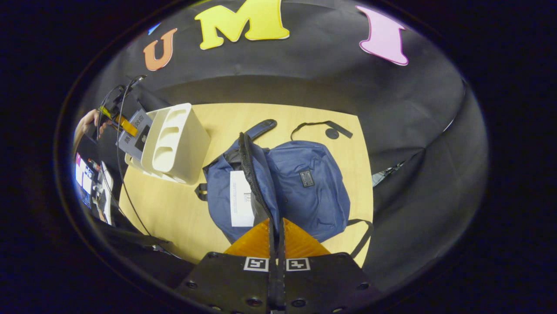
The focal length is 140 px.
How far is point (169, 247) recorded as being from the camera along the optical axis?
1.173ft

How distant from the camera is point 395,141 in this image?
1.775 feet

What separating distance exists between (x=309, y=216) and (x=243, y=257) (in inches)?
12.27

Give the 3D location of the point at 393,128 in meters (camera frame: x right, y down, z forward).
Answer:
(0.555, -0.222, 0.486)

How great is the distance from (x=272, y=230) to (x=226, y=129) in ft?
1.82

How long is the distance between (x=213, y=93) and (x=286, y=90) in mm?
366

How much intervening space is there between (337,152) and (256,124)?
0.34 metres

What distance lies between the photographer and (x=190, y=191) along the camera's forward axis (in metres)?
0.45

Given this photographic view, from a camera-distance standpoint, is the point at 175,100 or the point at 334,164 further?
the point at 175,100

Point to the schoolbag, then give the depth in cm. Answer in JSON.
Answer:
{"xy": [304, 196], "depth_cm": 37.6}

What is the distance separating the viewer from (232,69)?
1.362ft

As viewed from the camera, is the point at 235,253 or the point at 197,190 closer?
the point at 235,253

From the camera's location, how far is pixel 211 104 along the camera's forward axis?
66.2 centimetres

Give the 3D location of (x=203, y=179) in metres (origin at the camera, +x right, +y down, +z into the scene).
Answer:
(-0.264, 0.037, 0.471)

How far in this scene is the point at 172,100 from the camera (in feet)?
2.03

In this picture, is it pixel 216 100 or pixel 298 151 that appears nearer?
pixel 298 151

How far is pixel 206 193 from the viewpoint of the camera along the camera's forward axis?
0.44 m

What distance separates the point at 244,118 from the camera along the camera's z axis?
0.58 meters
